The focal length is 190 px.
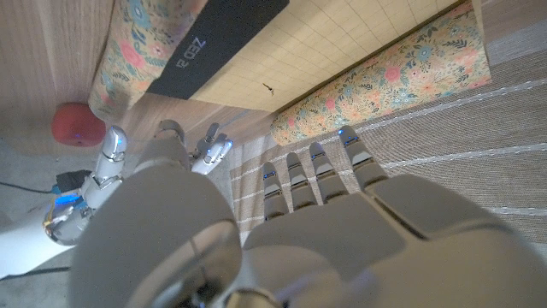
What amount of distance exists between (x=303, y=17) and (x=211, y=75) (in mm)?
143

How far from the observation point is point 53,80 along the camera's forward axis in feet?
1.009

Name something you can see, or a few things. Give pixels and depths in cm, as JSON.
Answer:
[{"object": "red ball", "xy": [79, 126], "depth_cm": 37.0}]

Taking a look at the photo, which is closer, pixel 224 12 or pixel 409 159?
pixel 224 12

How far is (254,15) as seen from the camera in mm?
169

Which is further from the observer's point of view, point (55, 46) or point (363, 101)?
point (363, 101)

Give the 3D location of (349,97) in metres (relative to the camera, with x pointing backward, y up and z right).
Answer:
(-0.411, 0.121, 0.174)

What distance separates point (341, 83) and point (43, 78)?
1.738 ft

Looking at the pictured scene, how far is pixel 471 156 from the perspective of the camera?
409 mm

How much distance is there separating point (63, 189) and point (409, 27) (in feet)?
1.871

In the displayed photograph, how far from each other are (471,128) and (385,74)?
0.241 metres

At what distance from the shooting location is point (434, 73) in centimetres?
30.8

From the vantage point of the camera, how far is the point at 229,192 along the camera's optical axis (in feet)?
3.718

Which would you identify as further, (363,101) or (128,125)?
(128,125)

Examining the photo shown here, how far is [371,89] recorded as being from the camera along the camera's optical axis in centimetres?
37.8

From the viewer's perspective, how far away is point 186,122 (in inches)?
22.58

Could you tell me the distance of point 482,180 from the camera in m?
0.398

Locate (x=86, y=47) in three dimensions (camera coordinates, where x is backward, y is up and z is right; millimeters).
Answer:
(-253, 136, -243)
